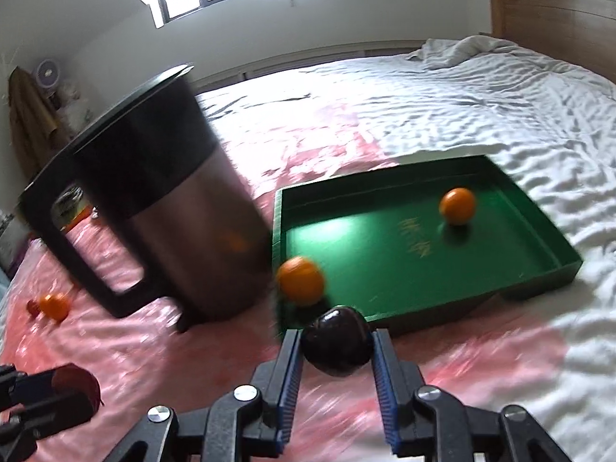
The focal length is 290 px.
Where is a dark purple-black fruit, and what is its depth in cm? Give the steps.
Pixel: (340, 340)
Edges: (310, 363), (367, 323)
Span in the image = sqrt((367 - 310)^2 + (363 - 323)^2) = 70 px
Physical span: about 2.8 cm
Distance = focal length * physical span / span in the image = 290 * 2.8 / 70 = 11.6 cm
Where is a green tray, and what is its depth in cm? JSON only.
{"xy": [553, 247], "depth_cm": 26.0}
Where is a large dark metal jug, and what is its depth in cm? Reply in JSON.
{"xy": [164, 200], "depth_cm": 19.2}
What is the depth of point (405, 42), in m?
1.55
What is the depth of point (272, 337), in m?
0.25
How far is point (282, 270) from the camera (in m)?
0.26
